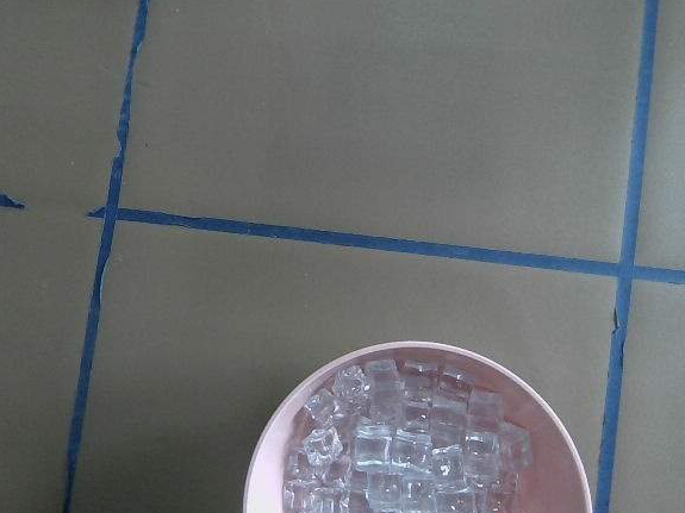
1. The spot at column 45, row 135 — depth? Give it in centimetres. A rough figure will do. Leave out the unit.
46
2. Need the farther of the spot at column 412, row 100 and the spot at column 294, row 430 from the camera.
spot at column 412, row 100
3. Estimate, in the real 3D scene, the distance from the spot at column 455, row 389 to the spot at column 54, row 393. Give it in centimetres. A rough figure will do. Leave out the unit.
32
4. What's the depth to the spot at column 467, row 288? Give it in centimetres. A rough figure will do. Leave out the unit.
42
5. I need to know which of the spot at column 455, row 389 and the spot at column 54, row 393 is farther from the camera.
spot at column 54, row 393
